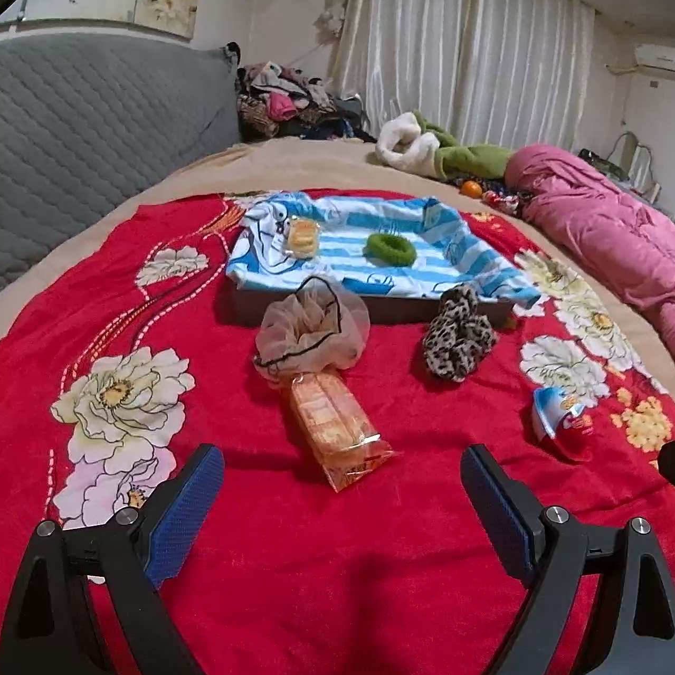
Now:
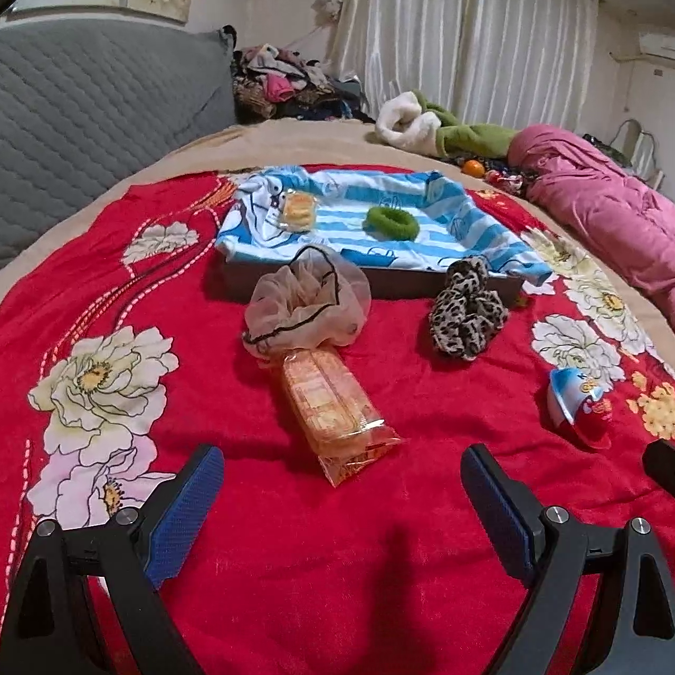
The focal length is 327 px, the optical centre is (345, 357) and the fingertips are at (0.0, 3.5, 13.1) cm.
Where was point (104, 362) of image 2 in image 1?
[125, 380]
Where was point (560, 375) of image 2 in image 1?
[543, 394]
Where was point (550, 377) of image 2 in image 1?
[534, 396]
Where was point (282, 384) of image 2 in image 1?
[290, 403]
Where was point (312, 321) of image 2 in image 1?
[317, 347]
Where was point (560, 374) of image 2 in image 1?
[543, 393]
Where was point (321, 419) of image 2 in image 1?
[325, 434]
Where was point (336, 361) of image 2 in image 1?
[338, 383]
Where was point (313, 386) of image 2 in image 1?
[318, 405]
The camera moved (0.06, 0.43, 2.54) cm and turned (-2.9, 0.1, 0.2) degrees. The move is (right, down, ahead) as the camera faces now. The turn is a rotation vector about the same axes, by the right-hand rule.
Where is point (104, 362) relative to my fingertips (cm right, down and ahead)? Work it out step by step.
Match in image 1: (125, 380)
Lens distortion: too large to triangulate
Depth by eye ≈ 19.1 cm
Right of the camera ≈ -17.6 cm
Down from the camera ≈ 0.4 cm
From the fingertips = (right, down, depth) - fingertips = (-17.6, 0.4, 19.1) - (0.0, 3.5, 13.1) = (-17.6, -3.1, 6.0) cm
Between the fingers? no
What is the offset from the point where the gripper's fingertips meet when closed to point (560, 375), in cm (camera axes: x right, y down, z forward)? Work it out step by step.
Match in image 1: (543, 394)
Lens distortion: too large to triangulate
Depth by eye ≈ 20.7 cm
Right of the camera ≈ 16.1 cm
Down from the camera ≈ 1.3 cm
From the fingertips = (right, down, depth) - fingertips = (16.1, 1.3, 20.7) - (0.0, 3.5, 13.1) = (16.1, -2.2, 7.6) cm
Between the fingers? no
